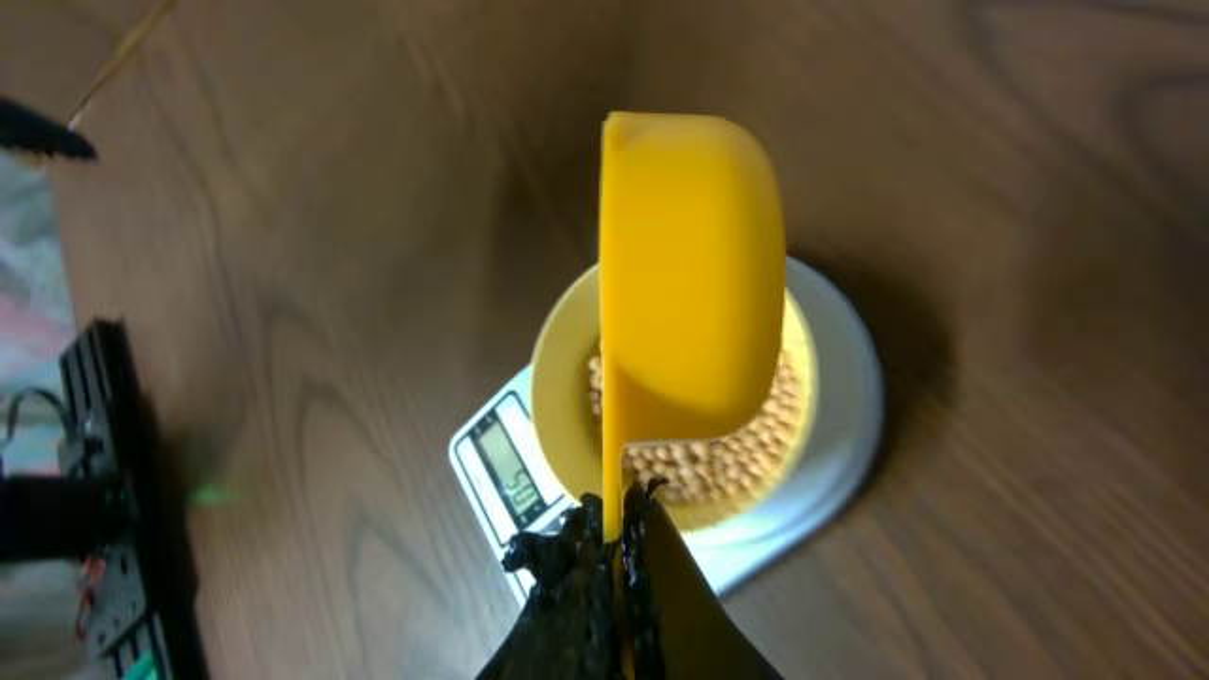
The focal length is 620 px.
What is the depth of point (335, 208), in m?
0.485
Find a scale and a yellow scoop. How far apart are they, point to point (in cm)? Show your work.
Scale: at (518, 499), depth ≈ 33.0 cm
Yellow scoop: at (690, 201), depth ≈ 9.3 cm
Offset in the image plane ≈ 12.2 cm
Depth offset = 33.0 - 9.3 = 23.7 cm
Total distance = √(offset in the image plane² + depth offset²) = √(12.2² + 23.7²) = 26.7 cm
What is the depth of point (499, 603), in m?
0.338
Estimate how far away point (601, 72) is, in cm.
40.4
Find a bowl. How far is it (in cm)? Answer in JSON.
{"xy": [569, 339], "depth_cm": 27.7}
